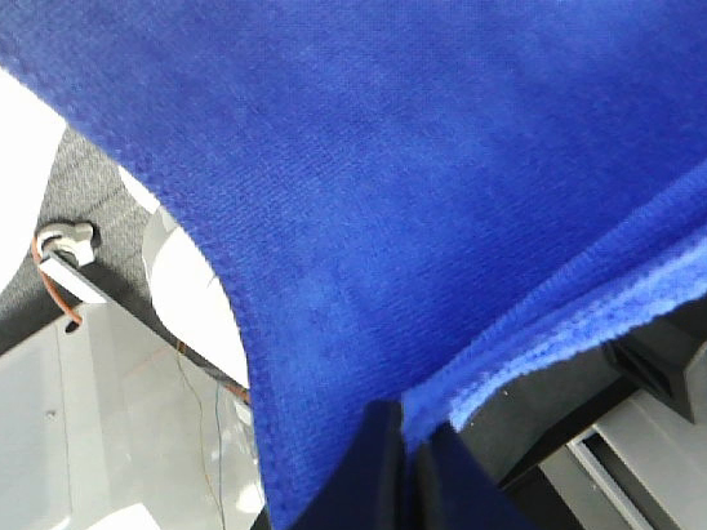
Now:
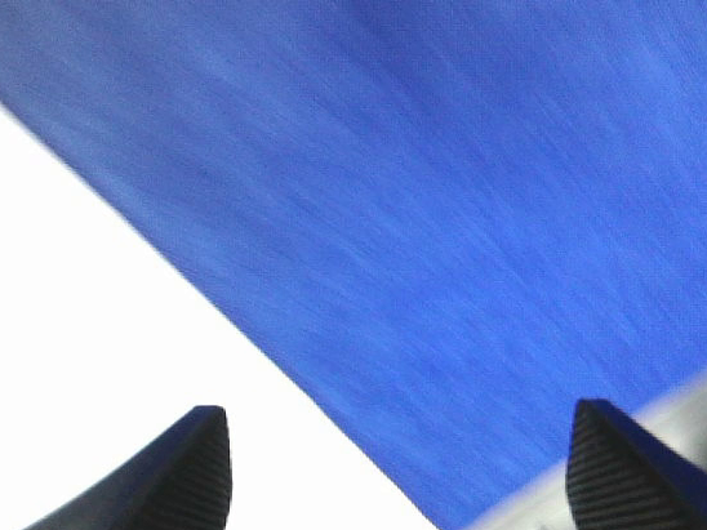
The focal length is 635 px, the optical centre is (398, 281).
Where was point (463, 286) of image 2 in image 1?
out of view
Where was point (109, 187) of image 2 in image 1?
out of view
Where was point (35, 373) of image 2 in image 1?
out of view
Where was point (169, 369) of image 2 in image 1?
out of view
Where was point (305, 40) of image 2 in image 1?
out of view
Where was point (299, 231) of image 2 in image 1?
out of view
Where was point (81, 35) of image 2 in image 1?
out of view
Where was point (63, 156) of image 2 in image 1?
out of view
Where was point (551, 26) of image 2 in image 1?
out of view
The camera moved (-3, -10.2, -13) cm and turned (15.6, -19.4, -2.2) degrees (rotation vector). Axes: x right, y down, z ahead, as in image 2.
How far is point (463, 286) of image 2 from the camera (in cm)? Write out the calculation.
Match in image 1: out of view, so can't triangulate
Depth ~ 22.7 cm
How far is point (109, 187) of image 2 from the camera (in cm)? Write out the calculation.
Match in image 1: out of view, so can't triangulate
Depth ~ 20.1 cm
